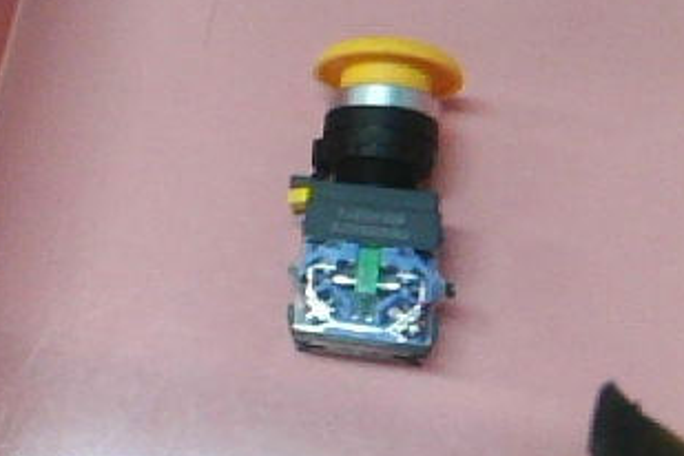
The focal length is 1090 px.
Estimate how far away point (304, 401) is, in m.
0.279
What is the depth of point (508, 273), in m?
0.287
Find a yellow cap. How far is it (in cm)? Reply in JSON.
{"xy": [370, 58], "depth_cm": 27.3}
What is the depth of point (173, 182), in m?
0.302
